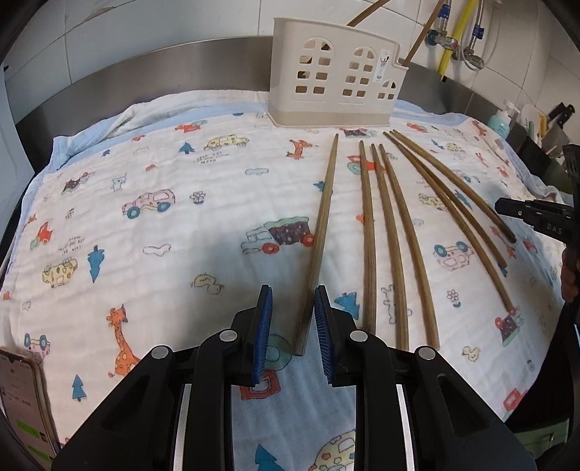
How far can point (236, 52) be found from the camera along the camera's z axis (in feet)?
0.83

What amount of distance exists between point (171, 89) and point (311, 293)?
1.139 ft

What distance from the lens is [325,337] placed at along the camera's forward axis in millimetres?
84

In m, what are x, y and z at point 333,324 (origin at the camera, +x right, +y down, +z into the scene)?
(0.018, 0.036, 0.086)

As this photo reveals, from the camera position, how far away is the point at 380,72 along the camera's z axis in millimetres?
226

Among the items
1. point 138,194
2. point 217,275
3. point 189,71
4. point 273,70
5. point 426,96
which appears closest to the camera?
point 217,275

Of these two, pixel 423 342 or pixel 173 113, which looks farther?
pixel 173 113

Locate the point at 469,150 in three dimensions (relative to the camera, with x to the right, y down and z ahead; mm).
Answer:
(356, -168, 324)

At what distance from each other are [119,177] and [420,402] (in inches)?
11.37

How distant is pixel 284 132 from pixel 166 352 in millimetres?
255

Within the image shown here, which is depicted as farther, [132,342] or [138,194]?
[138,194]

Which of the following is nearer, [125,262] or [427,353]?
[427,353]

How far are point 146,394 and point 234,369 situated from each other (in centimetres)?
3.2

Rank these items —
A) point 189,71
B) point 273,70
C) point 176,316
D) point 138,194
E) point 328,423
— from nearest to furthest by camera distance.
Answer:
1. point 328,423
2. point 176,316
3. point 138,194
4. point 273,70
5. point 189,71

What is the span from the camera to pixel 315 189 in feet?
0.64

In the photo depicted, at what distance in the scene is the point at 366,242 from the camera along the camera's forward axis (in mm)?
163

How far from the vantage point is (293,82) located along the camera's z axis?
0.720ft

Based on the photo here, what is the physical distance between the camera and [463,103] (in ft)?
1.46

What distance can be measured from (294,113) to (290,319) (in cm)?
23.7

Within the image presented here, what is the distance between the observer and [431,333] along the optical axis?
0.12 metres

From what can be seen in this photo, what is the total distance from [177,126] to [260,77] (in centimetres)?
15.4

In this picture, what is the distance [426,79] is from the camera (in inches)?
14.56

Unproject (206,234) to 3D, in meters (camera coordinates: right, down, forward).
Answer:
(-0.059, -0.001, 0.156)
